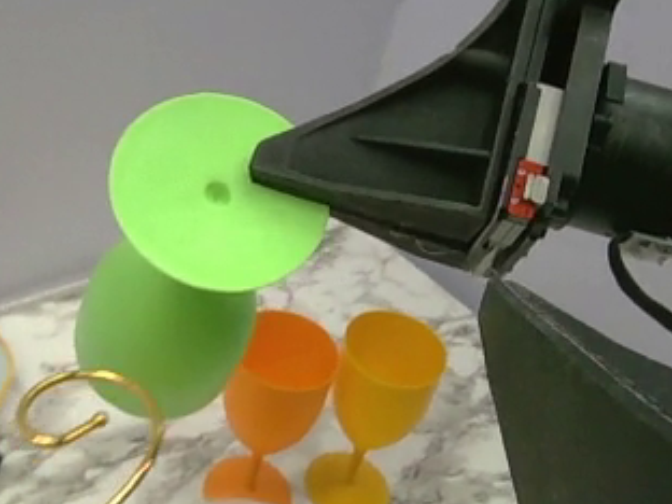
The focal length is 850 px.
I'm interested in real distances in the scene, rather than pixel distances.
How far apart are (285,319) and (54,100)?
0.295 metres

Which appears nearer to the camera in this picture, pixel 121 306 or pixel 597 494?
pixel 597 494

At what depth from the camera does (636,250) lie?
0.987ft

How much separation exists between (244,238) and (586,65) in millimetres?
125

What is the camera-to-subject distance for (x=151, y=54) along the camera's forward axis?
0.780 meters

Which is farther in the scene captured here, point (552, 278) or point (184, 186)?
point (552, 278)

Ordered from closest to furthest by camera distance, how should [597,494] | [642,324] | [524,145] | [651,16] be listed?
[597,494] < [524,145] < [651,16] < [642,324]

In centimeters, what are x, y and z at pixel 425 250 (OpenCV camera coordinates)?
(3.1, -0.1, 30.6)

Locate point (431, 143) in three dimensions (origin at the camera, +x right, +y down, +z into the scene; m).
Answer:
(0.033, -0.038, 0.294)

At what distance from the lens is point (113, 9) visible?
0.721 m

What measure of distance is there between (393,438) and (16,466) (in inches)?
12.08

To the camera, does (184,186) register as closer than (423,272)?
Yes

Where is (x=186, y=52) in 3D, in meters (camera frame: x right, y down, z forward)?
(-0.147, -0.196, 0.809)

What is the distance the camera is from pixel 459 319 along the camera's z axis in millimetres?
976

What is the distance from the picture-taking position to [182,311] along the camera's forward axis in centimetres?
33.7

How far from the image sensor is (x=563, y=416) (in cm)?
11.5

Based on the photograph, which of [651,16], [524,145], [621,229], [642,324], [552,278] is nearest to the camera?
[524,145]

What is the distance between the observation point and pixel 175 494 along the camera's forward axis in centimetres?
70.0

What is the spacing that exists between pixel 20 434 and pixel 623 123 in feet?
1.946

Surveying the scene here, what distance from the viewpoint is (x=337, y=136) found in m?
0.292

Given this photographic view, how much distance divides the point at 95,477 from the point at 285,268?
0.488 metres

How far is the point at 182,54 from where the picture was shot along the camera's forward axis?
0.805 metres

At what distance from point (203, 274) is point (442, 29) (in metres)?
0.753
